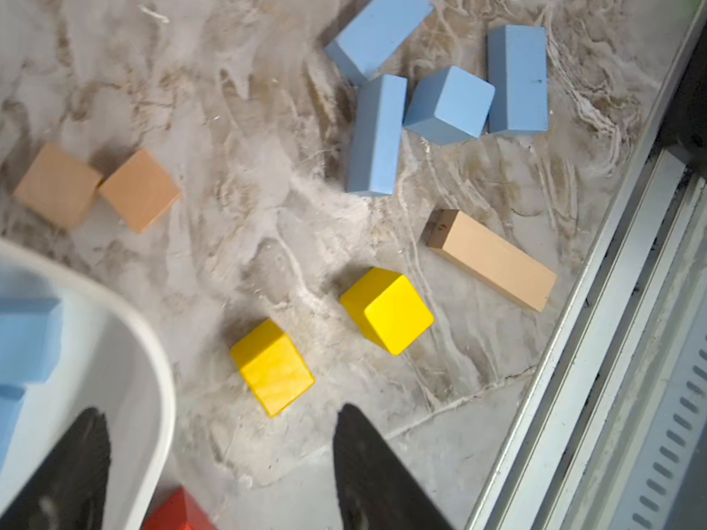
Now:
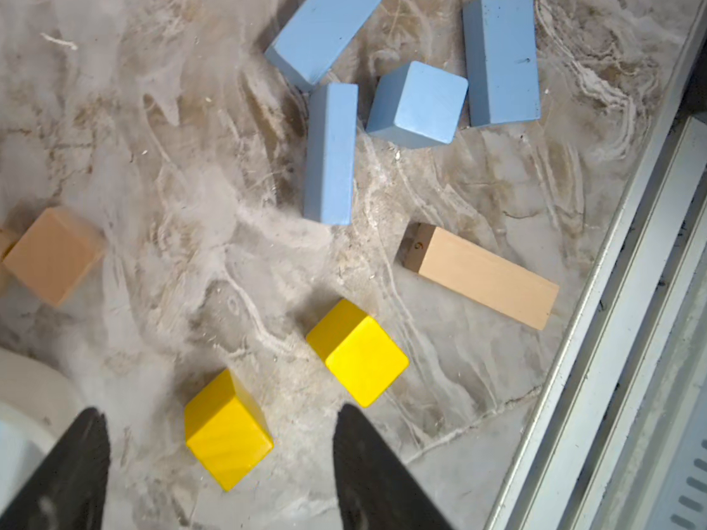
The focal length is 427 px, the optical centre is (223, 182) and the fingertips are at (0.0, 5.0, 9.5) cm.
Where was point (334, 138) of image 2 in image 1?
[385, 120]
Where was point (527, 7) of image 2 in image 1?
[542, 37]
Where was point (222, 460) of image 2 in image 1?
[267, 392]
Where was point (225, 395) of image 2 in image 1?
[270, 338]
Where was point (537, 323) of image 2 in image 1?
[537, 306]
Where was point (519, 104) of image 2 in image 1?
[532, 117]
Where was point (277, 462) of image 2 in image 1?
[307, 410]
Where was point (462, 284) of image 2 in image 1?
[477, 263]
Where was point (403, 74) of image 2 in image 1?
[444, 75]
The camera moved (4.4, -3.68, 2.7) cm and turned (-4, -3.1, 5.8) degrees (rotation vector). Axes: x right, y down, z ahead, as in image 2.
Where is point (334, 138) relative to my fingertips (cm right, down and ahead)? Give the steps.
Same point in image 1: (385, 120)
Lens distortion: small
With the camera's turn undone = (385, 120) rotated by (4, 3.1, -5.8) degrees = (406, 70)
Shift in x = 406 - 334 = 72 px
Pixels from centre = 406 - 223 = 183 px
Depth = (focal length * move right - pixels from centre * move ahead) / shift = (427 * 4.4 - 183 * 2.7) / 72 = (1878.8 - 494.1) / 72 = 1384.7 / 72 = 19.2 cm
Right of the camera = (x - centre x) * depth / focal length = (334 - 223) * 19.2 / 427 = 5.0 cm
Down from the camera = (y - centre y) * depth / focal length = (138 - 182) * 19.2 / 427 = -2.0 cm
From the fingertips = (right, down, depth) - fingertips = (5.0, -2.0, 19.2) - (0.0, 5.0, 9.5) = (5.0, -7.0, 9.7) cm
If I closed now, would that point be between the fingertips? no
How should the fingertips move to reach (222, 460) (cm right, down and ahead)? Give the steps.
Same point in image 1: (267, 392)
Lens distortion: small
With the camera's turn undone = (267, 392) rotated by (4, 3.1, -5.8) degrees = (308, 351)
Shift in y = 351 - 460 = -109 px
Pixels from centre = 351 - 182 = 169 px
Depth = (focal length * move down - pixels from centre * move ahead) / shift = (427 * (-3.68) - 169 * 2.7) / (-109) = (-1571.36 - 456.3) / (-109) = -2027.66 / (-109) = 18.6 cm
Right of the camera ≈ 0.0 cm
Down from the camera ≈ 11.3 cm
From the fingertips = (right, down, depth) - fingertips = (0.0, 11.3, 18.6) - (0.0, 5.0, 9.5) = (0.0, 6.3, 9.1) cm
If I closed now, would that point be between the fingertips? no
